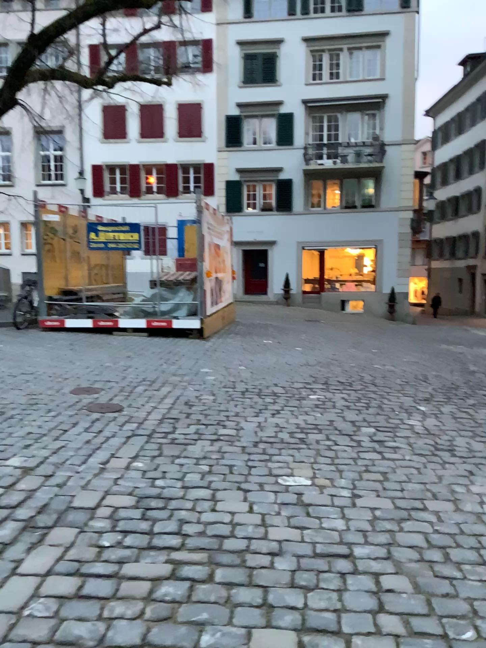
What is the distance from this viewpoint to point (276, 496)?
3018 millimetres

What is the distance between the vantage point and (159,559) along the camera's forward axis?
2355mm

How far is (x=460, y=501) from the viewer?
117 inches

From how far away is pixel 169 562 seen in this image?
234 centimetres

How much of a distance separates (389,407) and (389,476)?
160cm

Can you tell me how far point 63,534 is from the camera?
2.56 m

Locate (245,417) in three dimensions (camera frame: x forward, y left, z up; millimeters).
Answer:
(4539, -30, -854)

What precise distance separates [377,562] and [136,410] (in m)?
2.73

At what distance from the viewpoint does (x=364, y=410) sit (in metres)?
4.80

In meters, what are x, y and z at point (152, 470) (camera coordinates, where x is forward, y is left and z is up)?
(3.34, 0.56, -0.96)

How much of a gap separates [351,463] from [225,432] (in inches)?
40.8

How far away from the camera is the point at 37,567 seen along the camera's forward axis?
2279mm

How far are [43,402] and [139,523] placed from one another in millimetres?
2451

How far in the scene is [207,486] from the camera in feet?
10.3

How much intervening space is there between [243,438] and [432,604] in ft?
6.85

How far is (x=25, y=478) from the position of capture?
125 inches

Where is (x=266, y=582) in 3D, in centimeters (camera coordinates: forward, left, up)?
(219, -10, -108)
